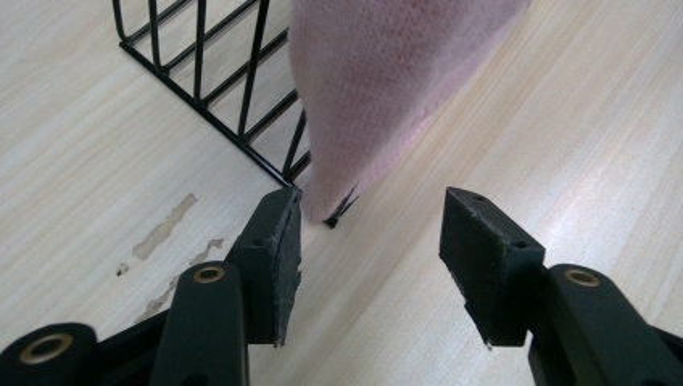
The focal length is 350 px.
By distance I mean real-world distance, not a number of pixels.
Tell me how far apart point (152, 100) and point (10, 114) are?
2.95 inches

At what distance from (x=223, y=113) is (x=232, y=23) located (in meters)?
0.063

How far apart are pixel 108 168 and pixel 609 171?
0.883ft

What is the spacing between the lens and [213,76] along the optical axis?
19.9cm

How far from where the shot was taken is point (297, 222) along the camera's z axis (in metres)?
0.104

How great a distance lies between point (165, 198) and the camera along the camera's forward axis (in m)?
0.176

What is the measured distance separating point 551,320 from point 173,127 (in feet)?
0.619

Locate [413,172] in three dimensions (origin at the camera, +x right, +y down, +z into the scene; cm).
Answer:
(3.8, -1.1, 18.6)

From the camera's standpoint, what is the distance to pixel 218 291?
64mm

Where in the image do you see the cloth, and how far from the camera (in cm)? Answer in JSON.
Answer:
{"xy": [387, 89], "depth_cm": 8.1}

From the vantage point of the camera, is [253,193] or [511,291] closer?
[511,291]

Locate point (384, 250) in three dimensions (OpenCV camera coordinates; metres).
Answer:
(0.021, 0.028, 0.174)

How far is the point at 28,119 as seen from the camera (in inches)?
7.36

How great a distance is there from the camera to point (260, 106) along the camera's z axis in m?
0.194

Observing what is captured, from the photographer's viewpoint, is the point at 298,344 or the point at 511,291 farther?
the point at 298,344

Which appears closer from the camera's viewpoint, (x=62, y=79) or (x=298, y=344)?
(x=298, y=344)

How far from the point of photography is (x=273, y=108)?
194 mm

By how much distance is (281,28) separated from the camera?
21.2 cm
